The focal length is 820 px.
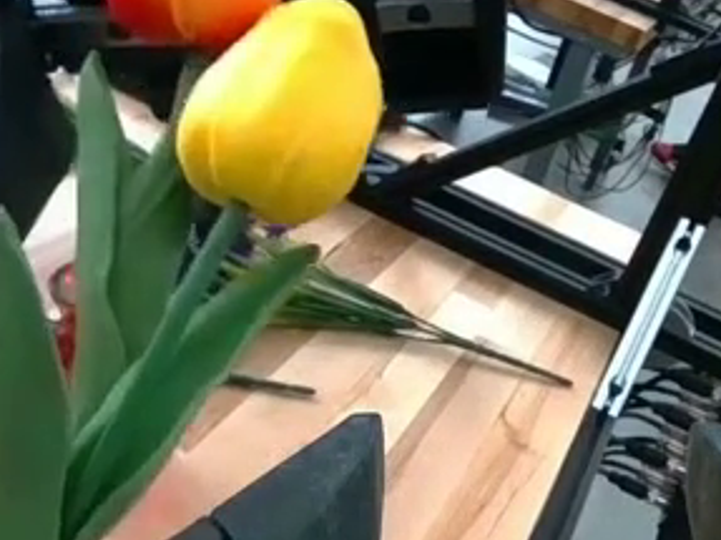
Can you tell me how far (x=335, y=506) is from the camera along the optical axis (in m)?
0.08

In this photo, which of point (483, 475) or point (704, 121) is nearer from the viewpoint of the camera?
point (483, 475)

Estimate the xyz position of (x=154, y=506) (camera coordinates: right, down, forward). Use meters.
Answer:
(-0.103, 0.120, 0.423)

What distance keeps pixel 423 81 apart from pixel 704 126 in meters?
0.38

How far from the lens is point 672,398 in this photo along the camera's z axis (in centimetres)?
65.4

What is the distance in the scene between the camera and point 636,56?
153.7 cm

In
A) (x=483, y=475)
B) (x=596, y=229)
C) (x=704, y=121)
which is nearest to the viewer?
(x=483, y=475)

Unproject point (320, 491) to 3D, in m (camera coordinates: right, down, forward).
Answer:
(-0.004, 0.022, 0.081)

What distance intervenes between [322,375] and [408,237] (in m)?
0.19

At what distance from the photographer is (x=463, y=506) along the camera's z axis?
1.514 ft

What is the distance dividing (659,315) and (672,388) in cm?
12.0

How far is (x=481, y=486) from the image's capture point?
0.48 m

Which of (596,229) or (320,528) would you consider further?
(596,229)

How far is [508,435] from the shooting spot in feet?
1.70

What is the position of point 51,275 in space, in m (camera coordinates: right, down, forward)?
(-0.194, 0.004, 0.549)

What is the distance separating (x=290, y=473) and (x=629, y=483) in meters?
0.71

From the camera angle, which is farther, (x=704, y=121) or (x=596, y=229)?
(x=596, y=229)

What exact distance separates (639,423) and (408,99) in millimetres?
541

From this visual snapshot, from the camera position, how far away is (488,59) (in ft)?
0.77

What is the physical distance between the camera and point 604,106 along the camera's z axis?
56.6cm

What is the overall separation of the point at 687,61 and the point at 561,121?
9.7cm

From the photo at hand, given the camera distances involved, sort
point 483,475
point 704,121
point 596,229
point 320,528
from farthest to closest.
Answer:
1. point 596,229
2. point 704,121
3. point 483,475
4. point 320,528

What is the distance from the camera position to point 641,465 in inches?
27.99
